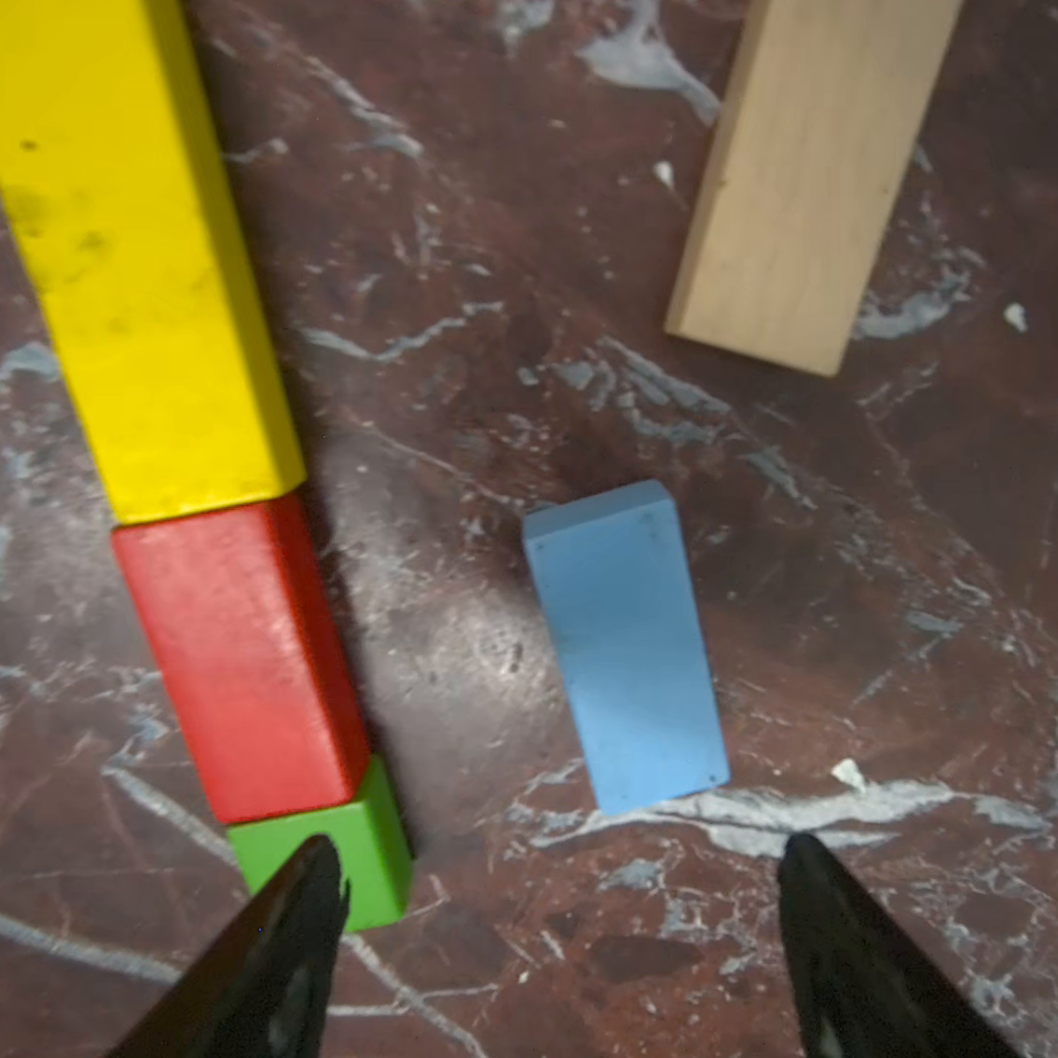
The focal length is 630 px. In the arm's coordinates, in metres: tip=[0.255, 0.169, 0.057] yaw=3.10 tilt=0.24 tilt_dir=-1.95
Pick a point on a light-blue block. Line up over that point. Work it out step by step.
Light-blue block: at (625, 650)
Where the gripper would land: (543, 695)
Gap right in the image ~ 0.015 m
Gap up in the image ~ 0.018 m
Image right, in the arm's axes = (cos(yaw), sin(yaw)) = (cos(3.10), sin(3.10)) = (-0.999, 0.042)
Image up, in the arm's axes = (-sin(yaw), cos(yaw)) = (-0.042, -0.999)
Move = gap right * image right + gap up * image up = 0.015 * (-0.999, 0.042) + 0.018 * (-0.042, -0.999) = (-0.016, -0.017) m
Target = tip + move = (0.255, 0.169) + (-0.016, -0.017) = (0.239, 0.152) m
Length of the move = sqrt((-0.016)**2 + (-0.017)**2) = 0.023 m
Lined up before moving (within 0.02 m)? 0.023 >= 0.02, so no
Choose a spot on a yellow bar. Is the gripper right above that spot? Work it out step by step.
Yellow bar: at (124, 229)
Where the gripper would land: (543, 695)
Gap right in the image ~ -0.067 m
Gap up in the image ~ 0.087 m
Image right, in the arm's axes = (cos(yaw), sin(yaw)) = (cos(3.10), sin(3.10)) = (-0.999, 0.042)
Image up, in the arm's axes = (-sin(yaw), cos(yaw)) = (-0.042, -0.999)
Move = gap right * image right + gap up * image up = -0.067 * (-0.999, 0.042) + 0.087 * (-0.042, -0.999) = (0.063, -0.090) m
Target = tip + move = (0.255, 0.169) + (0.063, -0.090) = (0.318, 0.079) m
Length of the move = sqrt(0.063**2 + (-0.090)**2) = 0.110 m
Lined up (within 0.02 m)? 0.110 >= 0.02, so no
